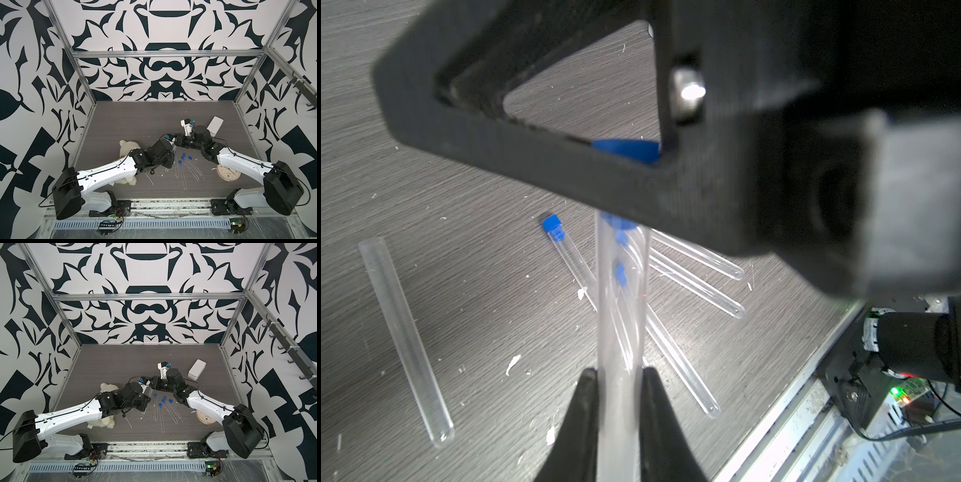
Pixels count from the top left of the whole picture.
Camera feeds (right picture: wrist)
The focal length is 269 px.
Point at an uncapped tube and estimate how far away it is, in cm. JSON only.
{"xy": [406, 337], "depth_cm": 19.7}
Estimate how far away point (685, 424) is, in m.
0.240
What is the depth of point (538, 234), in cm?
24.3
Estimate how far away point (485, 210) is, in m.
0.236
